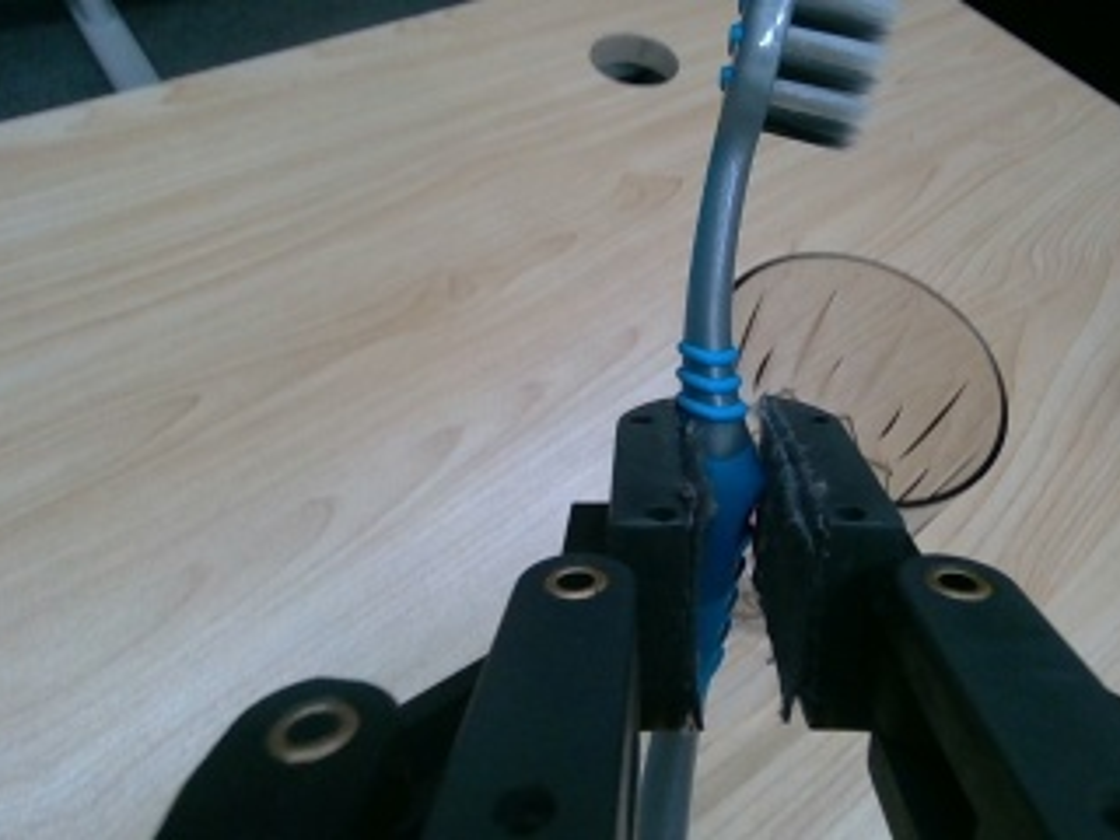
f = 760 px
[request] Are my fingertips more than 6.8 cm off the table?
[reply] Yes
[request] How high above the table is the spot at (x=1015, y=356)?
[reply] Its height is 0.0 cm.
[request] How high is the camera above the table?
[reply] The camera is at 24.0 cm.
